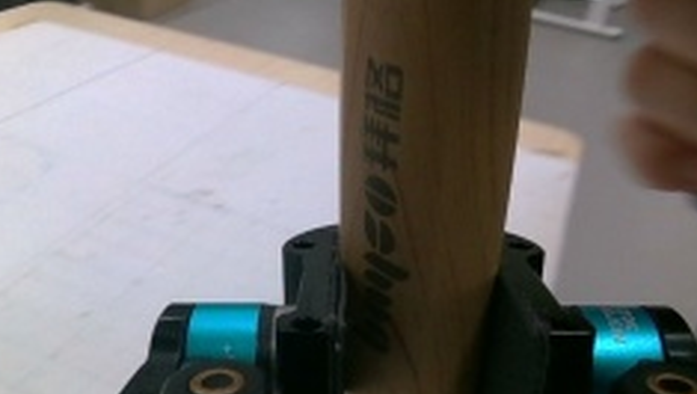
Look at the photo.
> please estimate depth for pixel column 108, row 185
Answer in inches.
15.3 in
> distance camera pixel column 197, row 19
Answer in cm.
262.8 cm
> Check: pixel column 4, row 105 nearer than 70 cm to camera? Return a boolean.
True
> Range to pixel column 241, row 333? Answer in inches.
3.3 in
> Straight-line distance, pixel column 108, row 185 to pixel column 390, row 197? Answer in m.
0.337 m
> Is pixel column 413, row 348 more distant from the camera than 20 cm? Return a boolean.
False
